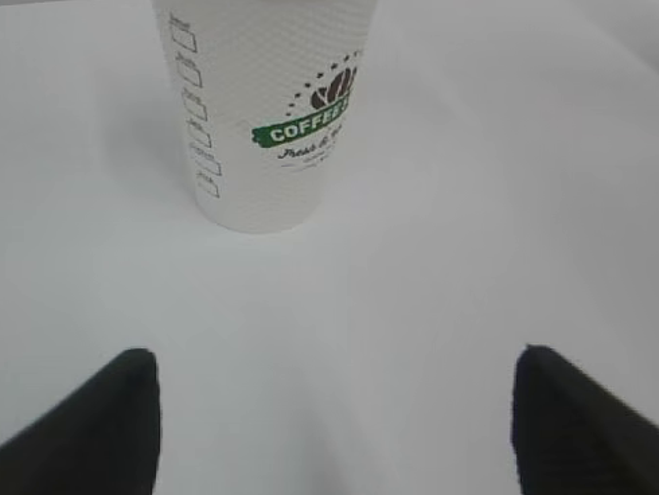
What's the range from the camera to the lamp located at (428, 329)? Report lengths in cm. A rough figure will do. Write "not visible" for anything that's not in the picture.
not visible
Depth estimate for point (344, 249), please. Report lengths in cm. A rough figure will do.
27 cm or so.
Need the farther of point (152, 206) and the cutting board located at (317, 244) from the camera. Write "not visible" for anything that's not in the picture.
not visible
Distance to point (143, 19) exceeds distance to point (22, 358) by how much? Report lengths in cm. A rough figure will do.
Around 17 cm deeper.
